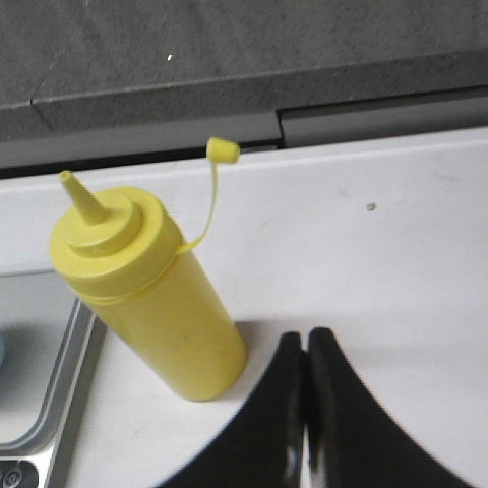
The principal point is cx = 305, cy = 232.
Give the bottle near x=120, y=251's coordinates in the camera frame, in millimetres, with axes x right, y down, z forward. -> [-88, 9, 239]
